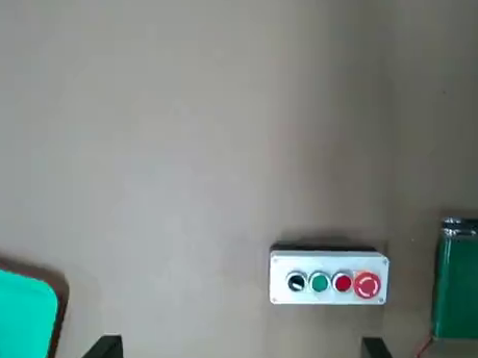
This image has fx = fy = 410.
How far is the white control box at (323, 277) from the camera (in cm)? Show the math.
Actual size ≈ 16.9 cm
Edges: (270, 277), (387, 277)
Size in the image = 387 - 270 = 117 px
Distance = focal length · actual size / size in the image = 410 · 16.9 / 117 = 59.2 cm
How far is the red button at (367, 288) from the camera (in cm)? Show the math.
Actual size ≈ 3.6 cm
Edges: (367, 272), (367, 298)
Size in the image = 298 - 272 = 26 px
Distance = focal length · actual size / size in the image = 410 · 3.6 / 26 = 56.8 cm
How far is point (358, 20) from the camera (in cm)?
59.3
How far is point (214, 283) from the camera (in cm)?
64.8
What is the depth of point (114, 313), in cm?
65.2
